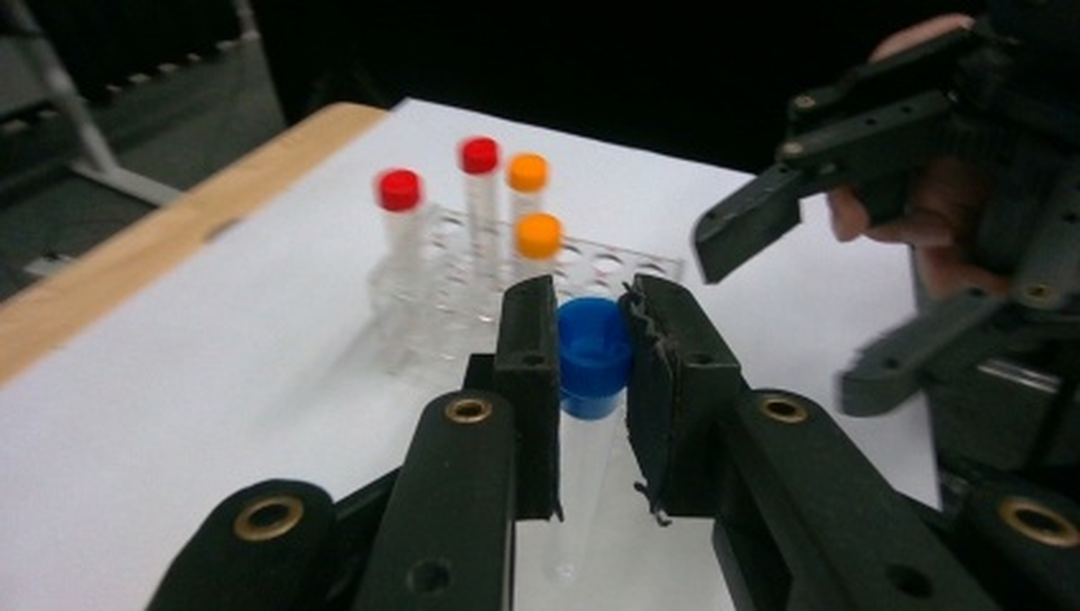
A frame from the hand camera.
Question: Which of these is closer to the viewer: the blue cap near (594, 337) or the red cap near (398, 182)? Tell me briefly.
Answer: Closer: the blue cap

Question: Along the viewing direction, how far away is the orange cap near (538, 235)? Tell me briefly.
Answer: The orange cap near (538, 235) sits about 9.3 in away.

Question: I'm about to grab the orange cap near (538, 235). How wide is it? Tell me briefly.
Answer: 0.8 in or so.

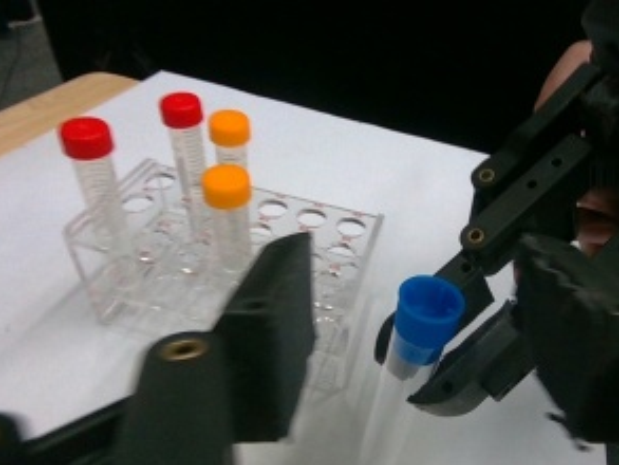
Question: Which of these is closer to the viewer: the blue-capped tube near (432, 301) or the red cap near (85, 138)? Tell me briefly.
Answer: Closer: the blue-capped tube

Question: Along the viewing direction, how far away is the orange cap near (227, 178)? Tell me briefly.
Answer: The orange cap near (227, 178) sits about 7.7 in away.

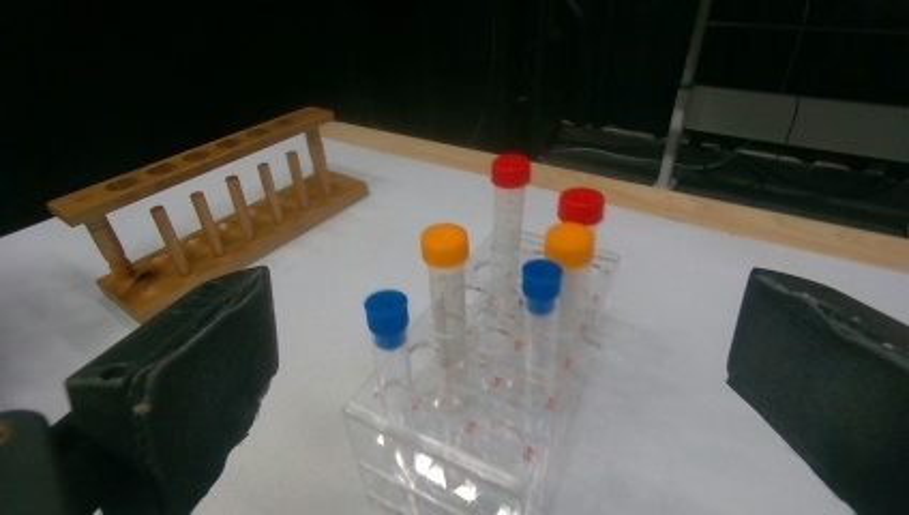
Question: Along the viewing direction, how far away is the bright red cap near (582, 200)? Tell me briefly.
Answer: The bright red cap near (582, 200) sits about 8.3 in away.

